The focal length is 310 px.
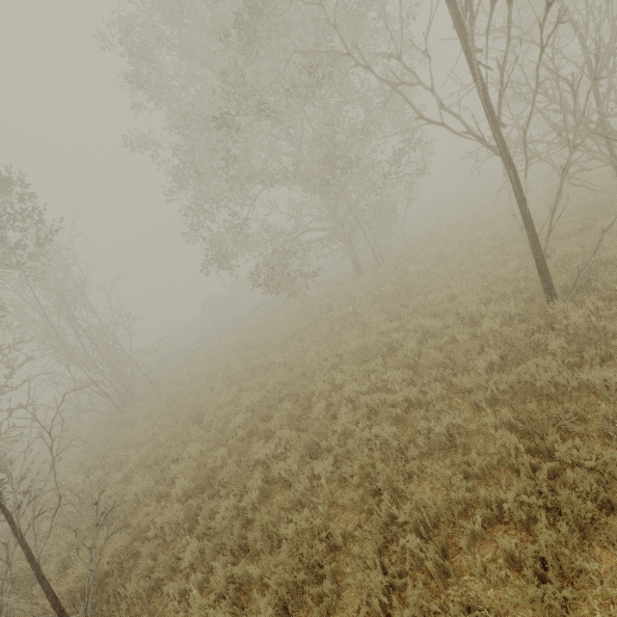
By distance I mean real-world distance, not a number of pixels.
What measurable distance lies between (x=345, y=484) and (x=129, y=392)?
14.9 meters

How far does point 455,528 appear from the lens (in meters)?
3.83

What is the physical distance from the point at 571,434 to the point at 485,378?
1.38 m

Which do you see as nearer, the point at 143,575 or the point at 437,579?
the point at 437,579

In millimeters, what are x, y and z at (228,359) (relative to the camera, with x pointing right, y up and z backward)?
(-3752, -2388, -14555)

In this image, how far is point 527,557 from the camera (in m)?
2.98

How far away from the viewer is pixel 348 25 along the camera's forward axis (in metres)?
11.2

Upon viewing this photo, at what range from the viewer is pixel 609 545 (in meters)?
3.03

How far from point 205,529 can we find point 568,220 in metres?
12.6

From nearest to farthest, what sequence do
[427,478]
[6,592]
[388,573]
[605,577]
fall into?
[605,577] < [388,573] < [427,478] < [6,592]

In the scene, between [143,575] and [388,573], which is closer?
[388,573]

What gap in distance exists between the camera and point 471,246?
12.5 meters

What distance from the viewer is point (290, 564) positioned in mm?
3900

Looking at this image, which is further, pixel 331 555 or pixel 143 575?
pixel 143 575

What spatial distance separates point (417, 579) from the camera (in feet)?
11.7

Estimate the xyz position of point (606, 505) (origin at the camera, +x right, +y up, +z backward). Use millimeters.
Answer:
(3132, -2069, -3238)

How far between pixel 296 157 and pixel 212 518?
1436cm

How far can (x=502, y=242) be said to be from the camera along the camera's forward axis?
1110cm

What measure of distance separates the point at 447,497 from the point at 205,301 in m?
32.0

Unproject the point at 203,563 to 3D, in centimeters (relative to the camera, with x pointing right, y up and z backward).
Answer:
(-166, -405, -490)

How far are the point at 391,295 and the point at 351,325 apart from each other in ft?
5.83

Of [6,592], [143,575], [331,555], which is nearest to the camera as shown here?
[331,555]
